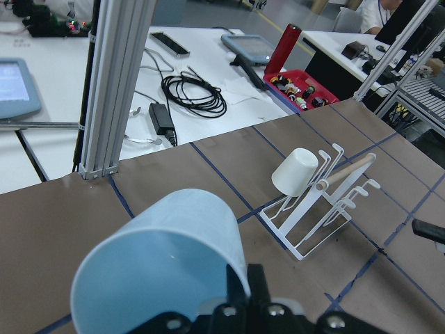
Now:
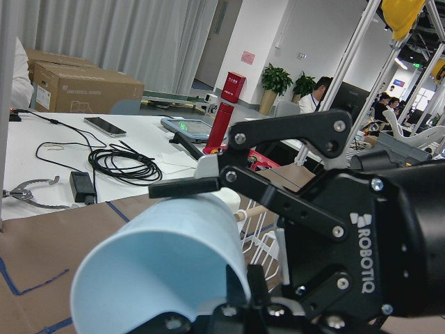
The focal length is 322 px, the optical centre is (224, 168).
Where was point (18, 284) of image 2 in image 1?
hidden
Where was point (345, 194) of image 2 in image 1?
moved
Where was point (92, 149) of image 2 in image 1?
[162, 75]
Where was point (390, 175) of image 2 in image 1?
moved
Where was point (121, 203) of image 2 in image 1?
[203, 145]
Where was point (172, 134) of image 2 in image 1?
[233, 55]
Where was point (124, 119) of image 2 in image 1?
[186, 34]
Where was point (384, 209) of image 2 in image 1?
out of view
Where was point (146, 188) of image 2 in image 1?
[213, 121]
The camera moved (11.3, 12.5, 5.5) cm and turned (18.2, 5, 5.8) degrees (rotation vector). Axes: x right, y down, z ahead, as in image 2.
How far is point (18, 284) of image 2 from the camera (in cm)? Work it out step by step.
Match in image 1: hidden, so can't triangulate
Depth ≈ 46.2 cm
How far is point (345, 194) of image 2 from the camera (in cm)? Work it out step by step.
Match in image 1: it moved, so can't triangulate
Depth ≈ 15.9 cm
